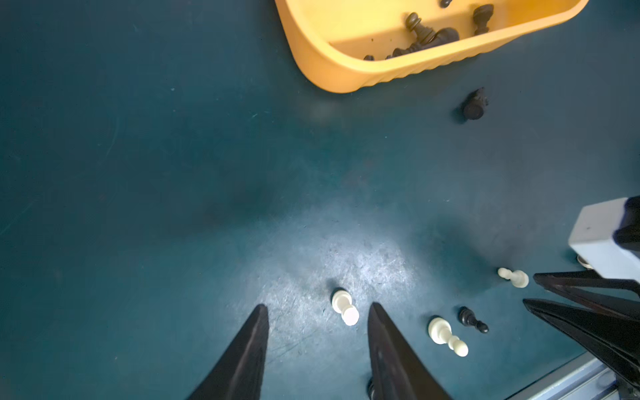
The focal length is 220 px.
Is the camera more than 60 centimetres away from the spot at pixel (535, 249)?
No.
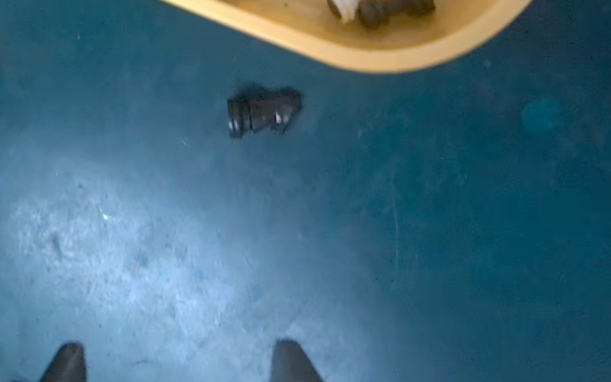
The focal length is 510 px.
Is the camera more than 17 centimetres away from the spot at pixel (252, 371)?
Yes.
